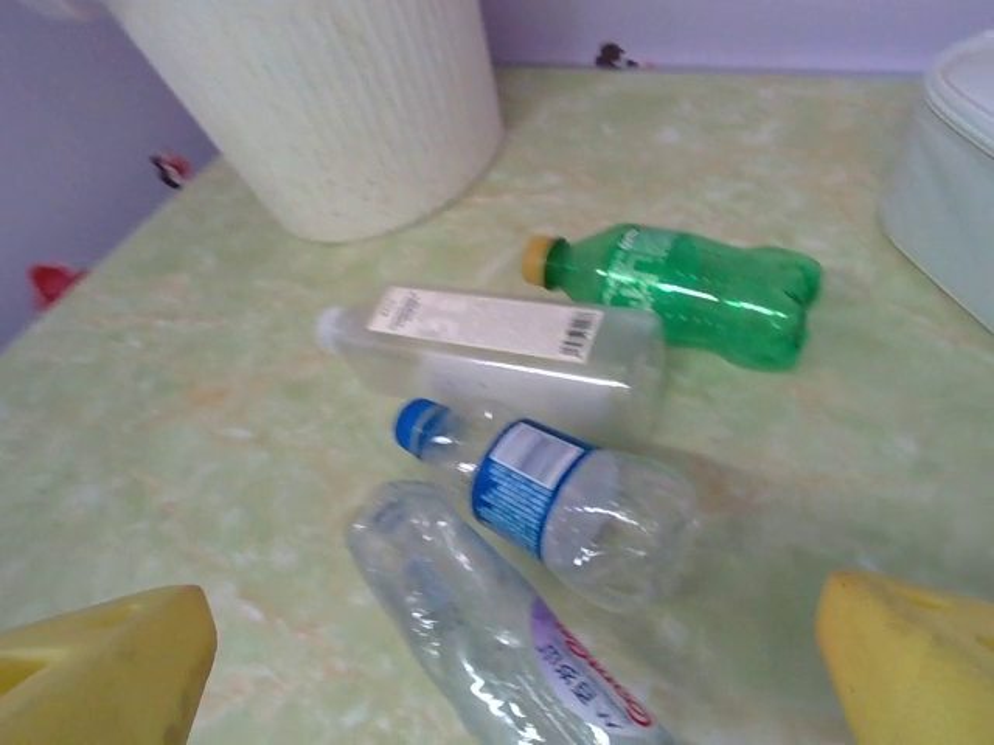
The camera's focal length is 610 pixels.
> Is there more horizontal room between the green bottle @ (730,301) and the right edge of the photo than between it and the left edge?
no
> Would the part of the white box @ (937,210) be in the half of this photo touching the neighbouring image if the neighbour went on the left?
no
